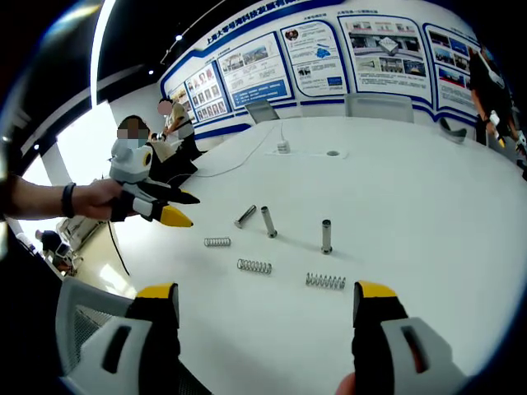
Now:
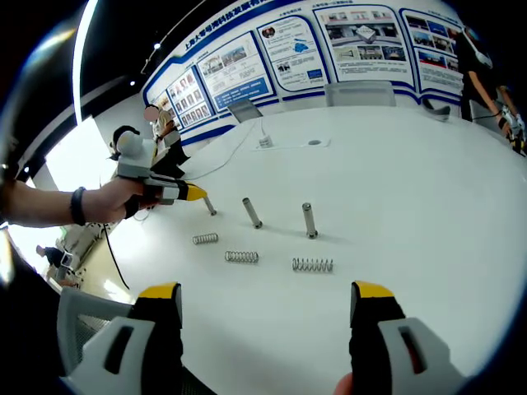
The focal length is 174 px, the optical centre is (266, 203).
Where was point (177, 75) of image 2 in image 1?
[196, 68]
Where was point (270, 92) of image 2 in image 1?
[288, 95]
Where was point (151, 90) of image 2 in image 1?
[168, 81]
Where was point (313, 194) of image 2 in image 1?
[329, 208]
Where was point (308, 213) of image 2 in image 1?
[327, 229]
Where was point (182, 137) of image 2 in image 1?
[196, 131]
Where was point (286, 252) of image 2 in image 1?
[299, 265]
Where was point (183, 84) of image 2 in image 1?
[202, 78]
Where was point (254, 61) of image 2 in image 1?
[274, 62]
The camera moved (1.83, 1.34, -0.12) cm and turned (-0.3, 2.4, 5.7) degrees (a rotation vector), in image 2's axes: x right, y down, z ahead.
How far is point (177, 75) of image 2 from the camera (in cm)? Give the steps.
In image 1: (196, 68)
Lens distortion: too large to triangulate
Depth ~ 227.3 cm
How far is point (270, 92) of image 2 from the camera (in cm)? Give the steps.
In image 1: (288, 95)
Lens distortion: too large to triangulate
Depth ~ 200.3 cm
